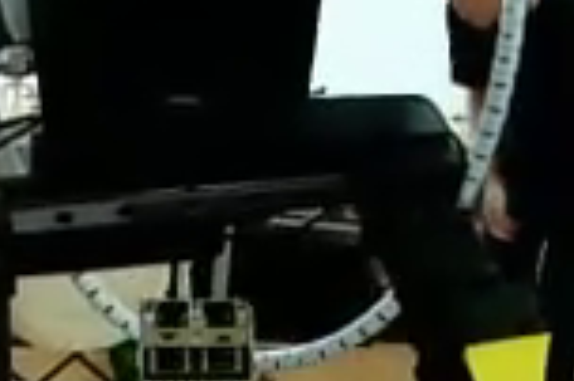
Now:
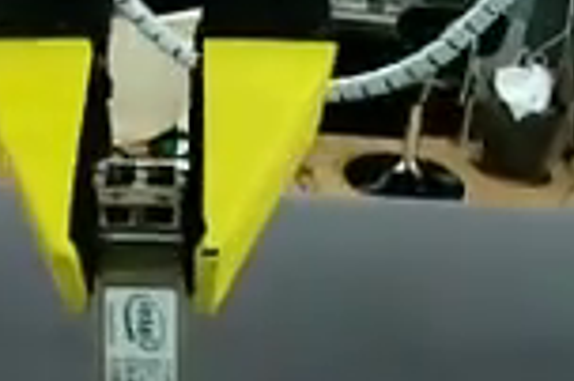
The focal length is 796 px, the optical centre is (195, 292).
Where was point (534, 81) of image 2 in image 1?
hidden
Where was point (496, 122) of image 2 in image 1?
hidden
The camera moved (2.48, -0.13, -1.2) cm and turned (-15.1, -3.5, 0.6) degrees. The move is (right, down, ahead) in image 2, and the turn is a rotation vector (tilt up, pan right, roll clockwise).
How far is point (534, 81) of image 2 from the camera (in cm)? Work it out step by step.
Same point in image 1: hidden, so can't triangulate
Depth by eye ≈ 228.8 cm
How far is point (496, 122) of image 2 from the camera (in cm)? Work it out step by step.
Same point in image 1: hidden, so can't triangulate
Depth by eye ≈ 233.0 cm
